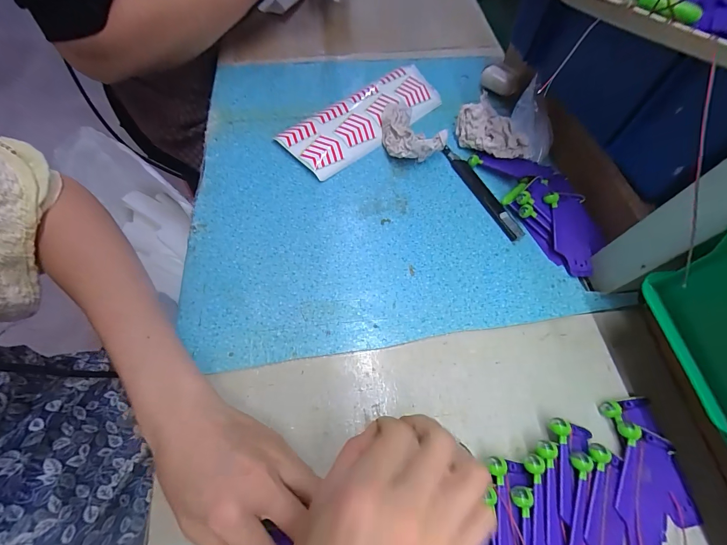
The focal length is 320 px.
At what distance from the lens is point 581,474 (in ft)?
0.776

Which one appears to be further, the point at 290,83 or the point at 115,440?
the point at 290,83

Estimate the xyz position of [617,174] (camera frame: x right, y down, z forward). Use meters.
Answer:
(0.248, -0.096, 0.313)

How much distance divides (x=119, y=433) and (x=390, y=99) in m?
0.498

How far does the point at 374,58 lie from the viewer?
480 millimetres

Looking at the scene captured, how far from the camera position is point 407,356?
289 mm

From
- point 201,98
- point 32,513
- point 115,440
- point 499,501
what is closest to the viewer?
point 499,501

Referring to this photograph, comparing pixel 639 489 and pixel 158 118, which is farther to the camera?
pixel 158 118

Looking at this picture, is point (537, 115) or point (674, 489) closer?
point (674, 489)

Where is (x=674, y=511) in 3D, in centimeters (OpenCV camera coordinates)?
(23.2, 17.9, 24.0)

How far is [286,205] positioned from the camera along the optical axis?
0.357 metres

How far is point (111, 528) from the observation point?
310 mm

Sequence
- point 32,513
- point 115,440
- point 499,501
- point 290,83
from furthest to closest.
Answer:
point 290,83
point 115,440
point 32,513
point 499,501

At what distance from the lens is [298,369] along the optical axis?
0.924 feet

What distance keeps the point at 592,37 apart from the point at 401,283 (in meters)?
0.254

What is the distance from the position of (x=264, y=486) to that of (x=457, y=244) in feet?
0.891

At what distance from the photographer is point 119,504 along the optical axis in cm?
32.0

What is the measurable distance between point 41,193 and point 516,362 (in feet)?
1.347

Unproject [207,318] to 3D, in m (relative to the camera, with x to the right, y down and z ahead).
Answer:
(-0.144, 0.043, 0.295)

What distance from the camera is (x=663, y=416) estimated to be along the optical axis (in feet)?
0.870

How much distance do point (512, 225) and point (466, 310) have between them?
0.380 ft

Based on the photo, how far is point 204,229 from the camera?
340mm

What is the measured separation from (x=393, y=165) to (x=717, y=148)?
10.84 inches
